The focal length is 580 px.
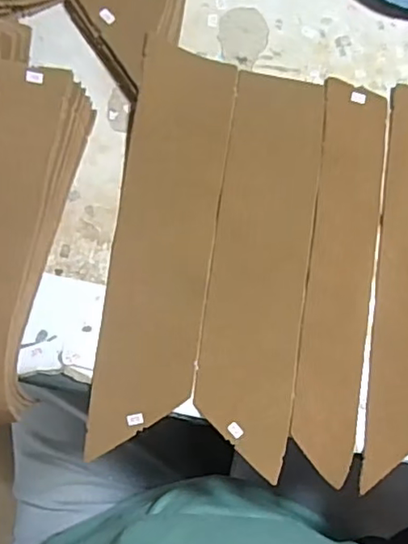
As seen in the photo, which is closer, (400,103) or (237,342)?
(237,342)

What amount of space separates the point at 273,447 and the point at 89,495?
0.756ft

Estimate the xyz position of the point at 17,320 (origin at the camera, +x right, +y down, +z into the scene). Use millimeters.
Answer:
(-97, 27, 319)

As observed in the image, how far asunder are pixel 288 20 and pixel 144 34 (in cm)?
8.8

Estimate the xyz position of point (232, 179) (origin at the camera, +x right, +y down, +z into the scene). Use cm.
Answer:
(1.7, -5.2, 34.6)

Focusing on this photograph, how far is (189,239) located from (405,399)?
0.154 m

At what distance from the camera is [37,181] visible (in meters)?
0.332

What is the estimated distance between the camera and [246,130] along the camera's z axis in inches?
13.92

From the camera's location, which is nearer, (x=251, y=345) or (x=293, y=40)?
(x=251, y=345)

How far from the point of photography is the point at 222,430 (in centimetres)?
31.2

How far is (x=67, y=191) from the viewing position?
0.344m

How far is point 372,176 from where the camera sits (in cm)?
34.9

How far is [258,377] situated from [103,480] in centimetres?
22.9

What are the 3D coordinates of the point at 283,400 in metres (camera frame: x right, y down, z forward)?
(0.044, 0.072, 0.316)

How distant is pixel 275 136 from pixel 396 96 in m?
0.079

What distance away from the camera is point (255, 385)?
319mm

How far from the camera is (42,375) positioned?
0.323m

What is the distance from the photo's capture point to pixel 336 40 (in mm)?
369

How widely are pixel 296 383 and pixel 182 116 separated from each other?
0.544 feet

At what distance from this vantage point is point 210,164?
348mm
